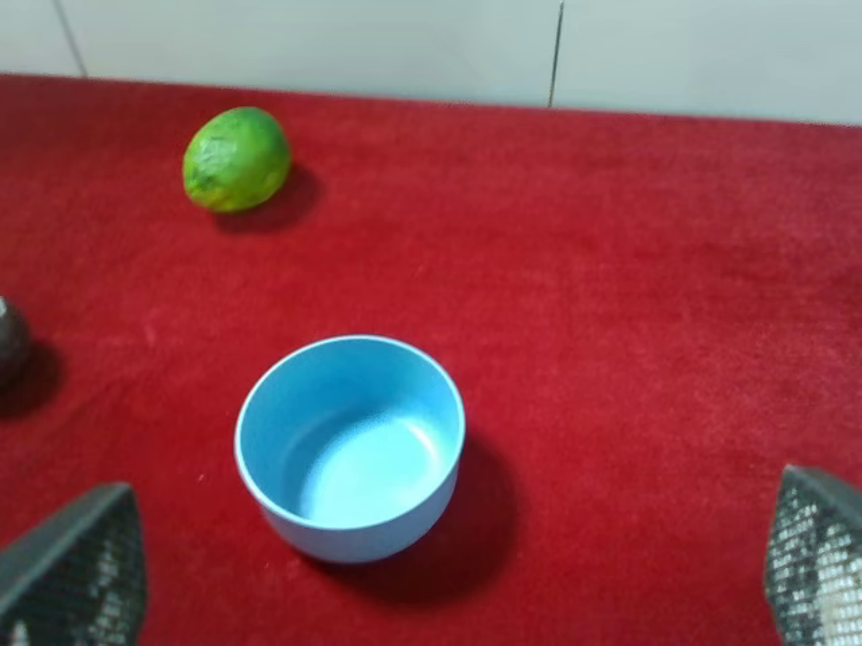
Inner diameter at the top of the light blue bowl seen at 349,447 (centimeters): 11.0cm
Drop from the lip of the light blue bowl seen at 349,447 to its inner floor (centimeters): 5.2cm
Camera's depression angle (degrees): 49 deg
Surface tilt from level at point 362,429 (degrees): 5 deg
